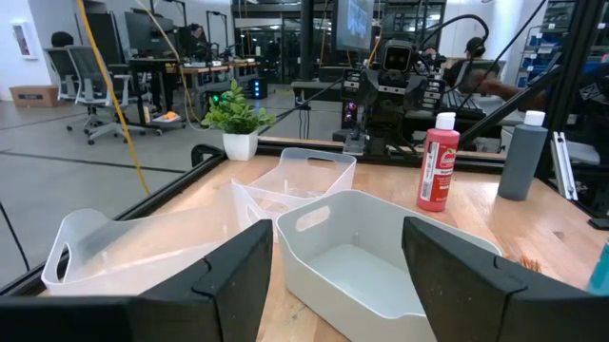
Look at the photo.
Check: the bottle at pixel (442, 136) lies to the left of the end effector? Nope.
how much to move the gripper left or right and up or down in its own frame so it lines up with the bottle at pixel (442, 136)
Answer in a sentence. In the gripper frame, pointing the fingers straight at the bottle at pixel (442, 136) calls for a shift of 20.1 cm to the right and 5.2 cm down.
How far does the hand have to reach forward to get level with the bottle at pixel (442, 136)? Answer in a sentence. The remaining forward travel before the fingers are even with the bottle at pixel (442, 136) is 37.6 cm.
